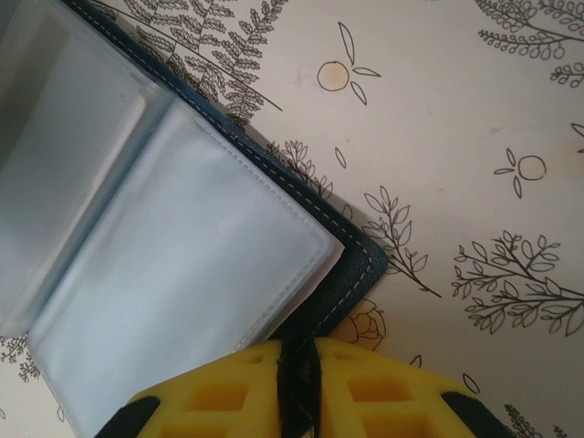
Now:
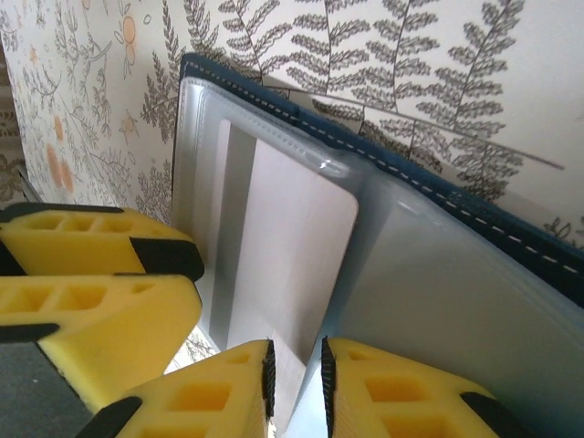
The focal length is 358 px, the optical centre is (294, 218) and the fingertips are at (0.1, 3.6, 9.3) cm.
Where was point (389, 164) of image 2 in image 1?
[189, 98]
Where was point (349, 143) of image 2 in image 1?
[162, 75]
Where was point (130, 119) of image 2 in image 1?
out of view
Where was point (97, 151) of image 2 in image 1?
out of view
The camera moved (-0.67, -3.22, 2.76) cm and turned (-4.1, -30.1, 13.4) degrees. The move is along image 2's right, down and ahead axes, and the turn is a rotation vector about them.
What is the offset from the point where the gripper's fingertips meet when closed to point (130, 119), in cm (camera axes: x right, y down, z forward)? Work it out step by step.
Match in image 1: out of view, so can't triangulate
Depth by eye ≈ 17.8 cm
Right of the camera ≈ -8.3 cm
Down from the camera ≈ -5.0 cm
Offset = (right, down, depth) - fingertips = (-8.3, -5.0, 17.8) - (0.1, 3.6, 9.3) = (-8.4, -8.6, 8.5) cm
Between the fingers? no
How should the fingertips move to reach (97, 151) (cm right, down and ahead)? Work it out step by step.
Match in image 1: out of view, so can't triangulate
Depth by eye ≈ 22.7 cm
Right of the camera ≈ -12.7 cm
Down from the camera ≈ -4.3 cm
Offset = (right, down, depth) - fingertips = (-12.7, -4.3, 22.7) - (0.1, 3.6, 9.3) = (-12.8, -7.9, 13.4) cm
Between the fingers? no
